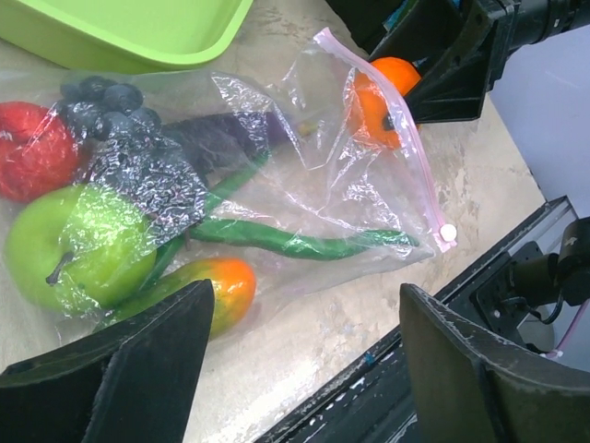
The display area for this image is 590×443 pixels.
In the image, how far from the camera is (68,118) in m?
0.25

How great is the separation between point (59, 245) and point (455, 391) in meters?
0.22

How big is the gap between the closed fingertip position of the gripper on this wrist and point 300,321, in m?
0.22

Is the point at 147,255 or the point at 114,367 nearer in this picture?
the point at 114,367

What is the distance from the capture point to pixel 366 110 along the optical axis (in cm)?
33.8

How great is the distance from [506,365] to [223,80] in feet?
0.94

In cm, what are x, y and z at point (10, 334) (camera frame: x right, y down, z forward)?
(-17.6, 7.0, 25.9)

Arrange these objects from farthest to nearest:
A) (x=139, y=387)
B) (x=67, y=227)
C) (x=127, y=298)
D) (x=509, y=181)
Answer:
(x=509, y=181)
(x=127, y=298)
(x=67, y=227)
(x=139, y=387)

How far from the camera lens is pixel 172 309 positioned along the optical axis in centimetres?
11.1

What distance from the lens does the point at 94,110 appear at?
0.25 m

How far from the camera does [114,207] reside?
24.0 centimetres

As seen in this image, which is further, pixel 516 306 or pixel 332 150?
pixel 516 306

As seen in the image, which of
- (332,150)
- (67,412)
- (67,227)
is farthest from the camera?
(332,150)

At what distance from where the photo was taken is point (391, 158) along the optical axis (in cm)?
34.0

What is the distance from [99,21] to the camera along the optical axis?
357 mm

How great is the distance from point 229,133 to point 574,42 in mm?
649

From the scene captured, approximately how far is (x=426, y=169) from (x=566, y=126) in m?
0.52

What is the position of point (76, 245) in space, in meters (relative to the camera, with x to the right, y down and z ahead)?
(-0.120, 0.013, 0.227)

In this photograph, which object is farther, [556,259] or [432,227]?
[556,259]

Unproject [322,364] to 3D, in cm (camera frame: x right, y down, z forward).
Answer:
(2.5, 12.9, 35.7)

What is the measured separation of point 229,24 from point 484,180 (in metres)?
0.45

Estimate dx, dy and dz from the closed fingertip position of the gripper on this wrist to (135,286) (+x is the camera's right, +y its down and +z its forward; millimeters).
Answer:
(-100, 14, 99)

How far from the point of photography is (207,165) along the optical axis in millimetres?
278

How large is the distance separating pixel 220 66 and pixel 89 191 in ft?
0.75

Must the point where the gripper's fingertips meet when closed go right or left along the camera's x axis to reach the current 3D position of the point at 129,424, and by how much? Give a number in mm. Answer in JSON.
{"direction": "left", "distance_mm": 39}

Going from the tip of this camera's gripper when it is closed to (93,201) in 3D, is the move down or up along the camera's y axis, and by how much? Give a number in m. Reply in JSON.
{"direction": "up", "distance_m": 0.036}

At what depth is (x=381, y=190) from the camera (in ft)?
1.15
